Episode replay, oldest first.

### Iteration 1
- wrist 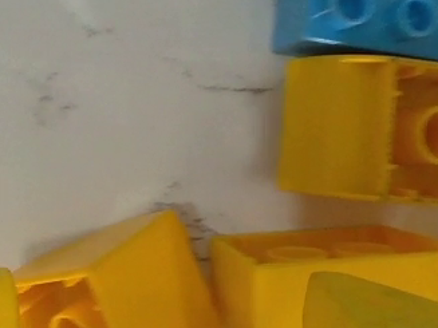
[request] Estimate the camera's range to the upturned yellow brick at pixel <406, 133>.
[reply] 12.2cm
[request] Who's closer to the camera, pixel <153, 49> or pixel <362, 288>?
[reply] pixel <362, 288>

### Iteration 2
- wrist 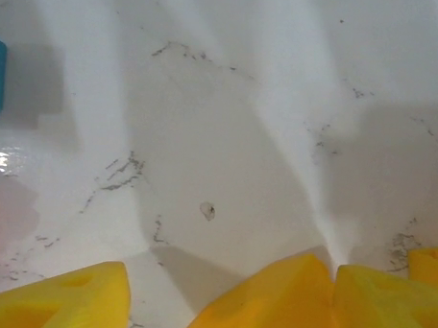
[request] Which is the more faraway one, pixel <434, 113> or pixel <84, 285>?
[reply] pixel <434, 113>
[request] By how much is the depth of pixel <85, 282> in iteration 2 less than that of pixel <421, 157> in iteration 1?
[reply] 4.2cm
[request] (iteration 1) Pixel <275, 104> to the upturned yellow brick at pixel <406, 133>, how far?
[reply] 3.1cm
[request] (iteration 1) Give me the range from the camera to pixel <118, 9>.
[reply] 12.2cm
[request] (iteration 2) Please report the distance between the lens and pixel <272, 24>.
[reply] 11.0cm
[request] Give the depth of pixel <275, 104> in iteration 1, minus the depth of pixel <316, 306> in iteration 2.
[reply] 4.1cm
